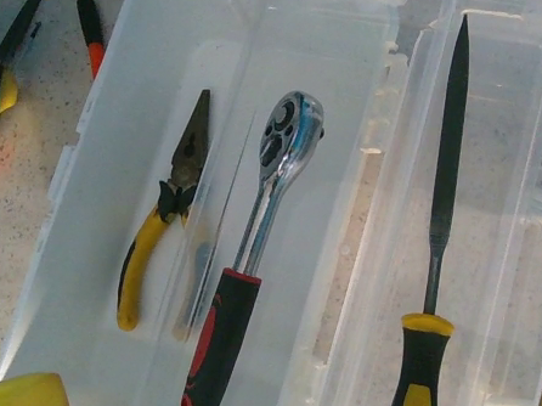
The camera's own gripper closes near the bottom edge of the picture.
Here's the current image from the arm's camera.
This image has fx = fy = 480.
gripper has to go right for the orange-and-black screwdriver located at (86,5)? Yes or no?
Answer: no
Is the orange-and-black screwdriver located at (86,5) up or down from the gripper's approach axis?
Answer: Up.
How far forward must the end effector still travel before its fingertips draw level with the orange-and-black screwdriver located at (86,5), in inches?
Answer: Approximately 12.6 in.
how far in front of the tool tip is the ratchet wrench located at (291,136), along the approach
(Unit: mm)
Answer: Approx. 132 mm.
